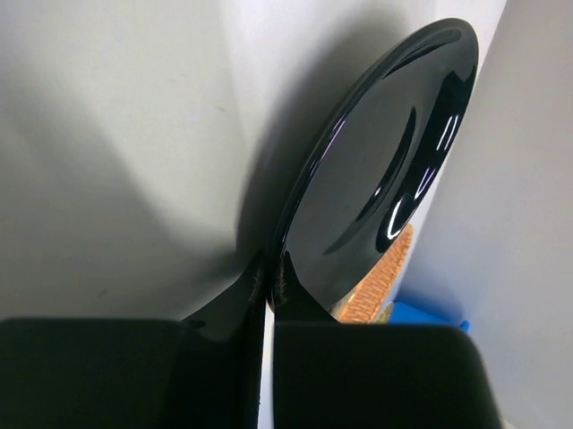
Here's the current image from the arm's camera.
Prompt: So how far away from us is the spot at pixel (396, 264) in this picture?
Response: Estimated at 36.0 cm.

Prompt: closest to cam between the spot at pixel (394, 360) and the spot at pixel (200, 141)?
Response: Pretty sure it's the spot at pixel (394, 360).

Prompt: What distance separates the spot at pixel (192, 174) from the camera?
Response: About 9.7 cm from the camera.

Prompt: How much is the distance from the spot at pixel (235, 50) to the spot at pixel (200, 141)?
Response: Around 2.5 cm, point to point.

Prompt: Is it the case that the spot at pixel (363, 58) is closer to the camera than the spot at pixel (169, 98)? Yes or no?
Response: No

Prompt: What depth would a depth sensor at the camera report for the spot at pixel (235, 50)?
Response: I'd estimate 8.9 cm.

Prompt: dist the spot at pixel (396, 264) to the spot at pixel (169, 98)?
Response: Somewhere around 32.3 cm.

